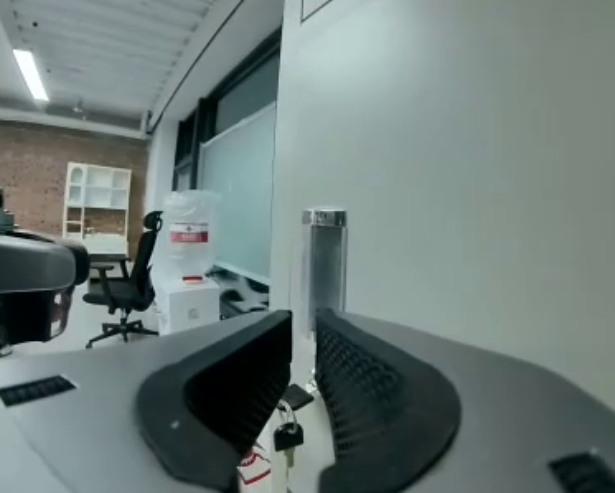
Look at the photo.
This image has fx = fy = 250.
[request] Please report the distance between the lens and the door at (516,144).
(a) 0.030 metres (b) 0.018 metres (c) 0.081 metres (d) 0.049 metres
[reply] (c)
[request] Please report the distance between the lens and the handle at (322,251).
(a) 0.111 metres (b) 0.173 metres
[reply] (b)
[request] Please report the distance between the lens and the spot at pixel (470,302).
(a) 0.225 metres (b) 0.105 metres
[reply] (b)
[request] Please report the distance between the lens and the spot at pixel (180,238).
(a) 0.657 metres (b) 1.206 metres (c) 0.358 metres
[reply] (b)
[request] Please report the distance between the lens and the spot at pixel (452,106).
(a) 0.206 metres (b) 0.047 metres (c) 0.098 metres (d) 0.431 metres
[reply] (c)
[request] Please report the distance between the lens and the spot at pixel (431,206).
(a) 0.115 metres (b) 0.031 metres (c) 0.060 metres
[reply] (a)
